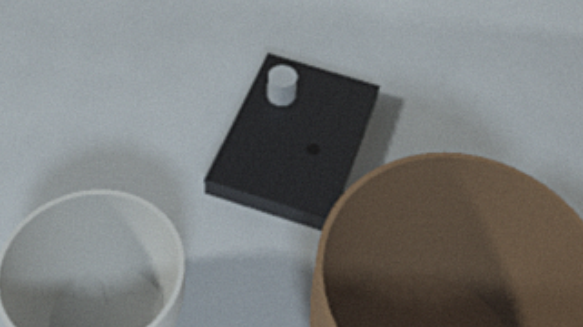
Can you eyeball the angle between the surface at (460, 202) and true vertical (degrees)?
2 deg
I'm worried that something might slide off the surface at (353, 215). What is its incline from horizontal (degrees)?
89 deg
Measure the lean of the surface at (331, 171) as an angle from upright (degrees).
90 deg
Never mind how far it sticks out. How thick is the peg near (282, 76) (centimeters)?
1.0 cm
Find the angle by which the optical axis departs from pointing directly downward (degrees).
35 deg
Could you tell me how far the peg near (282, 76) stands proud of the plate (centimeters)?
1.0 cm
